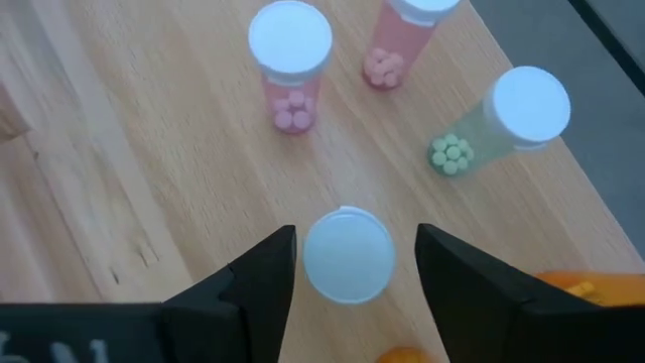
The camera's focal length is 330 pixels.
Q1. How far does the hand need to go straight ahead to be even with the pink bottle at <410, 18>?
A1. Around 3.1 cm

Q2. Which way must you shift to be aligned with the pink bottle at <410, 18>: left or right?
A2. Right

Q3. Give the horizontal offset in the image from the fingertips to the white cap at <350, 241>.
A3. 0.4 cm to the left

Q4. What depth would a depth sensor at the camera report for the white cap at <350, 241>?
A4. Around 9.3 cm

